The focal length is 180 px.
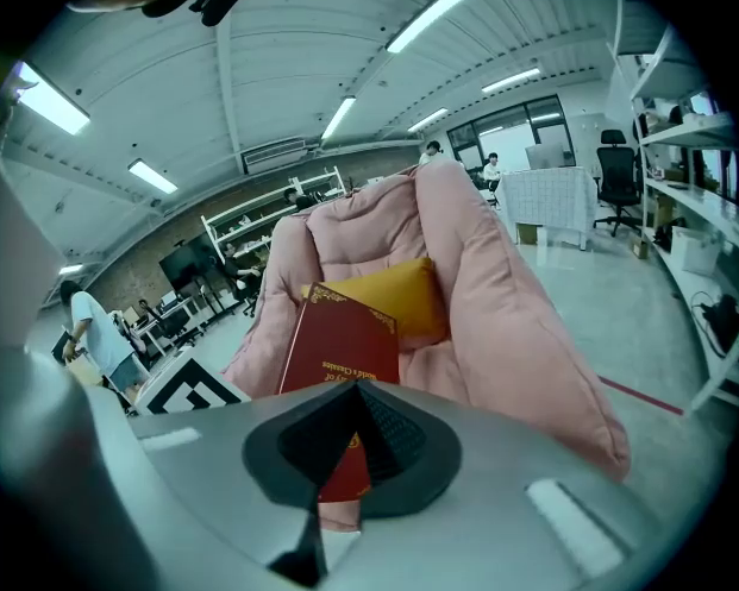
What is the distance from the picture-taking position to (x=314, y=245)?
1.903 ft

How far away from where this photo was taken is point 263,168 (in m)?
3.017

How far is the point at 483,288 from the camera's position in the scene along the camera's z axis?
0.870 ft

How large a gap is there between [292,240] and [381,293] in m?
0.361

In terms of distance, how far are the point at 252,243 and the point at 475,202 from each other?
154.66 inches

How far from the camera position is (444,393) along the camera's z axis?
0.975 ft

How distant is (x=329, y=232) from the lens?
0.544 m

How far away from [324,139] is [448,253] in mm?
4273

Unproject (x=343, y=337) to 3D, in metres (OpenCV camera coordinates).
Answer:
(-0.037, 0.060, 0.251)

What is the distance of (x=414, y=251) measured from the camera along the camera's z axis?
48.3cm

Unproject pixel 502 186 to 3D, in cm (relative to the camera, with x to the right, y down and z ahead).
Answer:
(136.9, -110.6, 142.5)

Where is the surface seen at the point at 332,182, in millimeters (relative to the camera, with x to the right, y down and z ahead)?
(-852, -2656, 3744)

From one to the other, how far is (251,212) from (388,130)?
394.8cm

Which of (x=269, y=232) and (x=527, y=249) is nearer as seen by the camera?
(x=527, y=249)

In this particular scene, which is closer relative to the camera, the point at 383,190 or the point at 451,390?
the point at 451,390

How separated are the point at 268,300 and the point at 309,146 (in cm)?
444.3

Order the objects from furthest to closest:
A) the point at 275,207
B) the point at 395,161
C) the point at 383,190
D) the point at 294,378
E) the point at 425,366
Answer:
the point at 395,161 > the point at 275,207 > the point at 383,190 > the point at 425,366 > the point at 294,378

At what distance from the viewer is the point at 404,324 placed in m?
0.388

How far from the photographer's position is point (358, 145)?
148.21 inches

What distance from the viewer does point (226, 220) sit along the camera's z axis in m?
2.917

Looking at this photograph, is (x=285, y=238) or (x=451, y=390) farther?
(x=285, y=238)

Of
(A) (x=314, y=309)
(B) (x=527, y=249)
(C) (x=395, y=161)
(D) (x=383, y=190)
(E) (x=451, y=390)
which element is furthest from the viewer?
(C) (x=395, y=161)

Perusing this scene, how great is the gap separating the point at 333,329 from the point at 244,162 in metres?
4.288
